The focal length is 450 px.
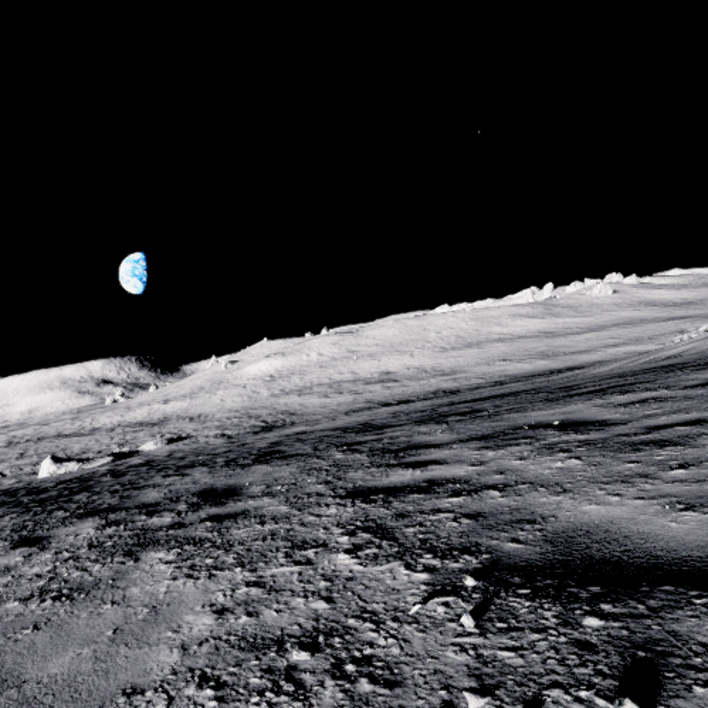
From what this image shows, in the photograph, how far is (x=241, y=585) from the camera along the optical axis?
2.22 meters

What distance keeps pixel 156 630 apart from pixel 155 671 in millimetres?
366

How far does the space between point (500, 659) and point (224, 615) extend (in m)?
1.21

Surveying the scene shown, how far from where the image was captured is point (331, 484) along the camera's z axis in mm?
4446

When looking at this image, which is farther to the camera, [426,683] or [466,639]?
[466,639]

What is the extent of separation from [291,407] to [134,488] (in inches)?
1378

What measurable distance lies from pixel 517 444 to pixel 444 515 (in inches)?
86.9

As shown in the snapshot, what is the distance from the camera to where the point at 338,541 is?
8.68 feet

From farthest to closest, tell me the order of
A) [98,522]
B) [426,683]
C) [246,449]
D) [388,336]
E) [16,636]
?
[388,336] > [246,449] > [98,522] > [16,636] > [426,683]

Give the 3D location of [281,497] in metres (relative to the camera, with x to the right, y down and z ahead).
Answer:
(-0.71, 1.41, 4.28)

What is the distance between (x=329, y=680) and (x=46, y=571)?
2.99m

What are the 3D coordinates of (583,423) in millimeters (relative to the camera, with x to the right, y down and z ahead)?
(2557, 810, 5189)

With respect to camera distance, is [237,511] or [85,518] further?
[85,518]

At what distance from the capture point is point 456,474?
3.84 meters

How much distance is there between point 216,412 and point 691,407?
51.0 metres

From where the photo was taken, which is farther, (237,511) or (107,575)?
(237,511)

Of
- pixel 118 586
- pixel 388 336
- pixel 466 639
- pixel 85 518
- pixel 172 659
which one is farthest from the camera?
pixel 388 336

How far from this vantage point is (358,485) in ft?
13.6

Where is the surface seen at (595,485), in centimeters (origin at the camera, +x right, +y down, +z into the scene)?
(147, 83, 282)

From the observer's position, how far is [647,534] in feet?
6.53

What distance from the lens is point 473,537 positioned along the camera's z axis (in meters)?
2.32

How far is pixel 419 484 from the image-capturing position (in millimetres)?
3731

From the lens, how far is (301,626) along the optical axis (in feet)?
5.55
